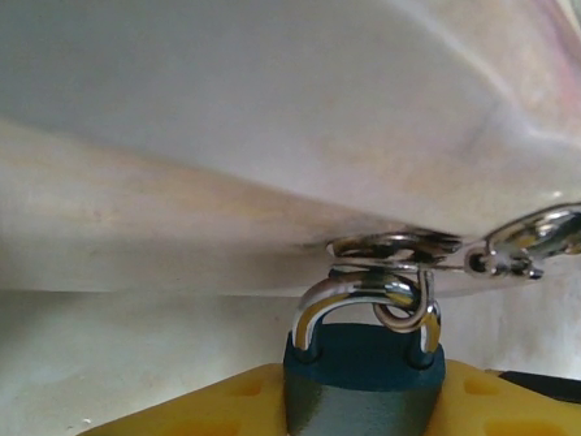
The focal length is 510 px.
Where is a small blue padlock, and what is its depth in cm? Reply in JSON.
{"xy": [361, 383], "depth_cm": 7.7}
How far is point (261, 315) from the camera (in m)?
0.15
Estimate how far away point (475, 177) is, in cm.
5.7
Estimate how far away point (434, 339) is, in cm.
7.9
